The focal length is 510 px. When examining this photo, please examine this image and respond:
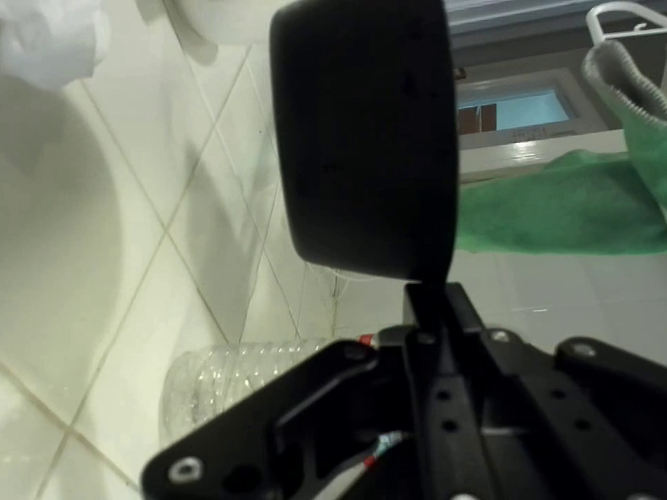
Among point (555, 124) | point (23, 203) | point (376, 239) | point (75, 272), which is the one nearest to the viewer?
point (376, 239)

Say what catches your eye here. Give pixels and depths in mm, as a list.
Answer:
- cup [367, 139]: 113 mm

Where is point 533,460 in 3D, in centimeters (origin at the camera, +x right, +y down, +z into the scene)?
(3.5, 3.7, 8.8)

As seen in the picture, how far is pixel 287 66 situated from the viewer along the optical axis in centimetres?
11.7

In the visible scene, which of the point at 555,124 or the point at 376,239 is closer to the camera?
the point at 376,239

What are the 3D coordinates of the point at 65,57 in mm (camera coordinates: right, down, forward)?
(-87, -62, 168)

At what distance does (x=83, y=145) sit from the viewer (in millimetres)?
214

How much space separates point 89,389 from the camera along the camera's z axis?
202mm

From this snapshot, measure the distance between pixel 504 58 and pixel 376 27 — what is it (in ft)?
5.608

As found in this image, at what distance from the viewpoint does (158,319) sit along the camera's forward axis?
0.256 meters

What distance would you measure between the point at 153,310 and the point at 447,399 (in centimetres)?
19.2

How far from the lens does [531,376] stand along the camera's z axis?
10.3cm

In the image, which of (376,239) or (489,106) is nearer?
(376,239)

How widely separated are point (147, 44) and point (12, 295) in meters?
0.163

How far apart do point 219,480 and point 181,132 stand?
10.11 inches

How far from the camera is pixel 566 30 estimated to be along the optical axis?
1550 millimetres

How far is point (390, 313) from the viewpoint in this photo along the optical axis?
0.656 m

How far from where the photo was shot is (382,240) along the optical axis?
0.125 m
